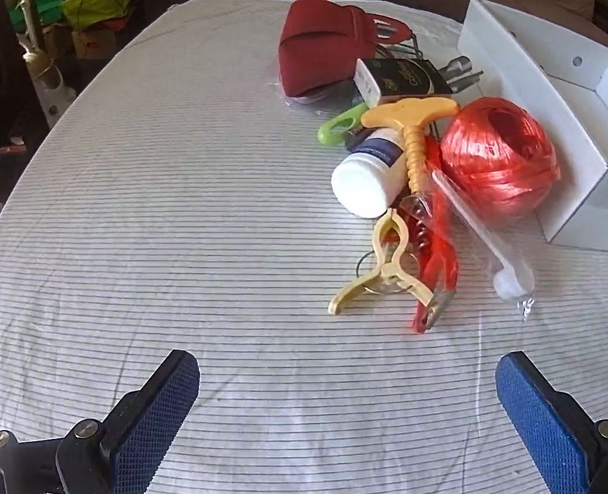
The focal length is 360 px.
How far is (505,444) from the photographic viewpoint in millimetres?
180

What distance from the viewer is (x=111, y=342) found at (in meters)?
0.206

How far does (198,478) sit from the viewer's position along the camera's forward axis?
16.6 centimetres

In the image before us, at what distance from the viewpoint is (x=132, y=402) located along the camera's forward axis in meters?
0.082

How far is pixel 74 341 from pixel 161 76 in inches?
12.41

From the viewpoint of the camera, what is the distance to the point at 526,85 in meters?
0.300

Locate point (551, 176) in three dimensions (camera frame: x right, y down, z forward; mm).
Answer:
(172, -51, 207)

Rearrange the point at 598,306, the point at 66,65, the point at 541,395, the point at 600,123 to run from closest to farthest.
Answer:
1. the point at 541,395
2. the point at 598,306
3. the point at 600,123
4. the point at 66,65

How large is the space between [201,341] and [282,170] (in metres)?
0.155

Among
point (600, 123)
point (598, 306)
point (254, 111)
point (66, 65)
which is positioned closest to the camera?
point (598, 306)

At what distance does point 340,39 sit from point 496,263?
0.231m

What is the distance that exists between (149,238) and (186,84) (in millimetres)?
211

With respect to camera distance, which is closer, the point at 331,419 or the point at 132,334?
the point at 331,419

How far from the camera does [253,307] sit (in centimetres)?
22.8

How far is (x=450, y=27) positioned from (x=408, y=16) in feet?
0.264

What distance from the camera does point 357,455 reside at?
179 mm

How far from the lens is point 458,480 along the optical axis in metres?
0.169

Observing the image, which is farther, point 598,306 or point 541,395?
point 598,306

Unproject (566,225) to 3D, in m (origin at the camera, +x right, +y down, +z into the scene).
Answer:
(0.223, -0.019, 0.250)

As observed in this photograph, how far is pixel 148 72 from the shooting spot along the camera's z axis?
382 mm

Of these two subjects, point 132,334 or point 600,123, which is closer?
point 132,334

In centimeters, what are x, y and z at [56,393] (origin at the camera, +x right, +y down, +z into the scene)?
(-16.5, 9.3, 18.1)

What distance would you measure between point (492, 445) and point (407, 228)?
15.7cm
